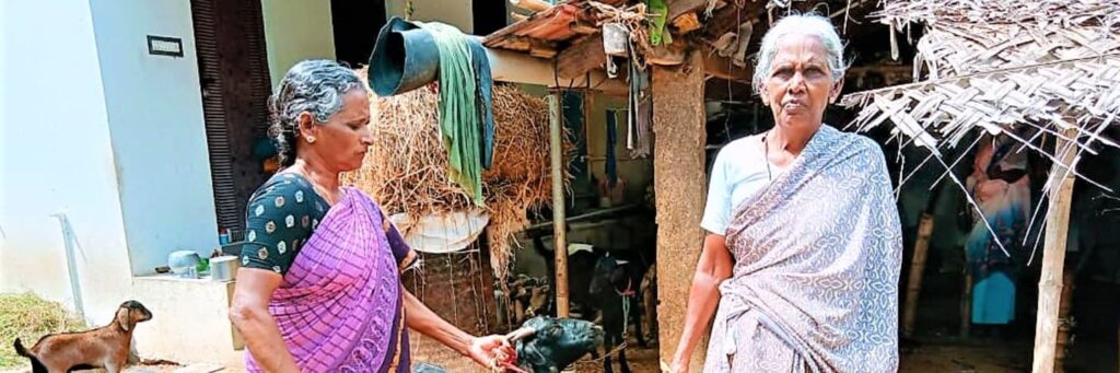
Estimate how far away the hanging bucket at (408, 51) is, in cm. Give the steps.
Opposite edges: (394, 17), (394, 95)
Physical size ≈ 29.6 cm
Apparent size = 95 − 17 = 78 px
Focal length ≈ 660 px
Distance = focal length × physical size ÷ apparent size = 660 × 29.6 ÷ 78 = 250.5 cm
